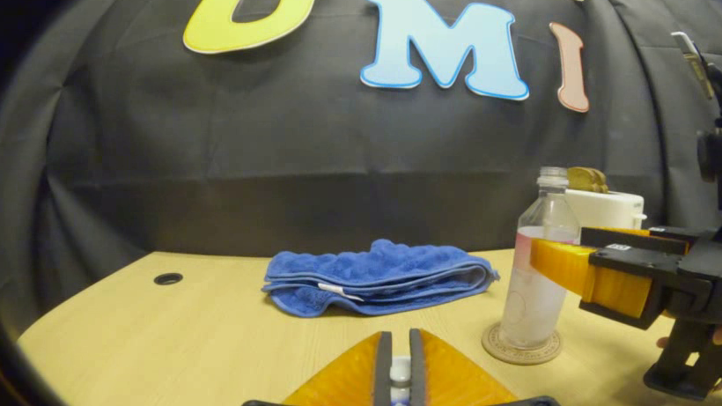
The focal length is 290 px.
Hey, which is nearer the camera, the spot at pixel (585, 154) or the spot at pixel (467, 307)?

The spot at pixel (467, 307).

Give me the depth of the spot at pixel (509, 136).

About 52.8 centimeters.

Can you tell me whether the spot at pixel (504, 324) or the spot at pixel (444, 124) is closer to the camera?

The spot at pixel (504, 324).

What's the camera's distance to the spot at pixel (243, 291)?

About 41.0 centimeters.

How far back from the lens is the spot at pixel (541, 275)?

About 20.0 centimeters.

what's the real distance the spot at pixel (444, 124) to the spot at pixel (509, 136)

About 15.2 centimeters.

